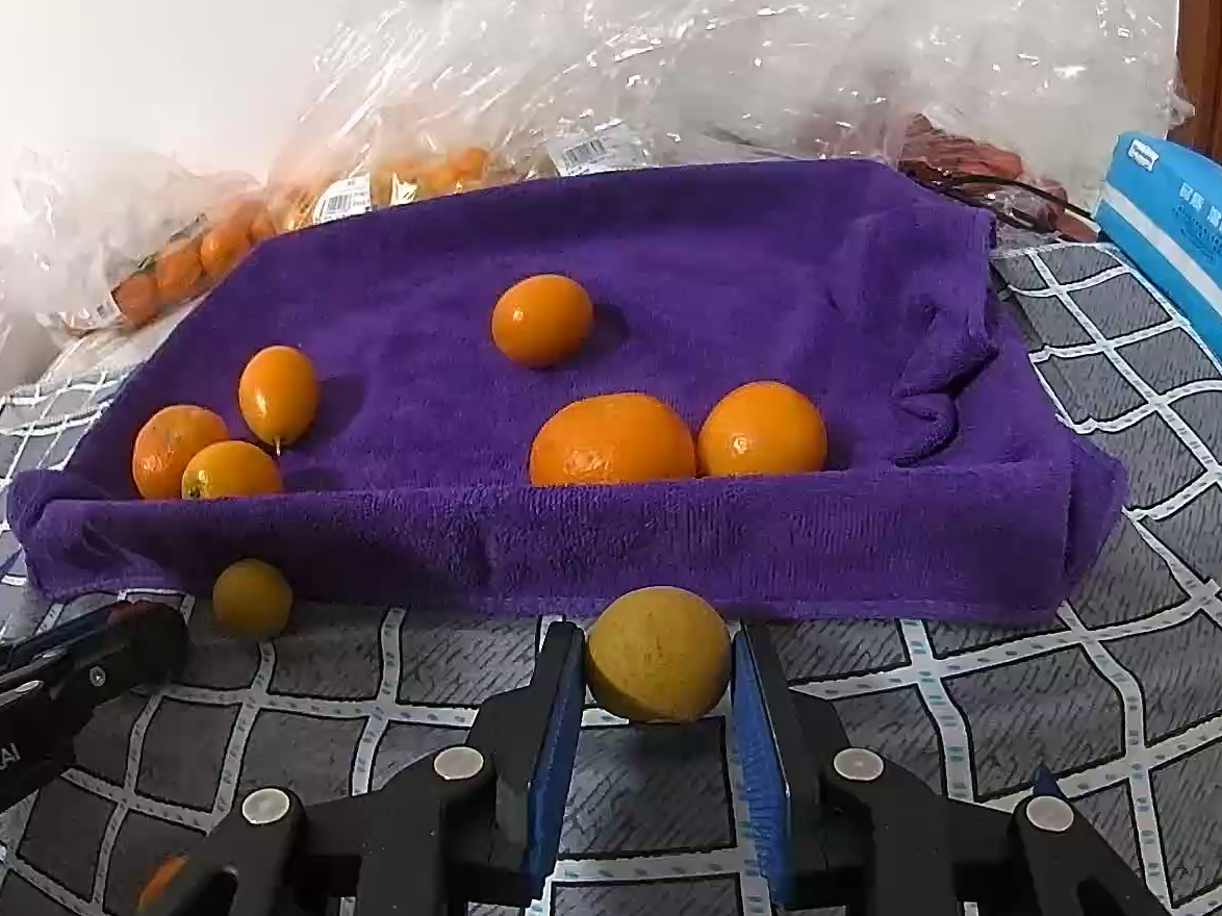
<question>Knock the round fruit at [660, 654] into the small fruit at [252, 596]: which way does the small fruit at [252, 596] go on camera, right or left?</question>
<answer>Left</answer>
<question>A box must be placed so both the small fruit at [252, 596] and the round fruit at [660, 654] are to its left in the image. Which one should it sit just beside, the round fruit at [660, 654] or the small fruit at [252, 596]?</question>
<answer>The round fruit</answer>
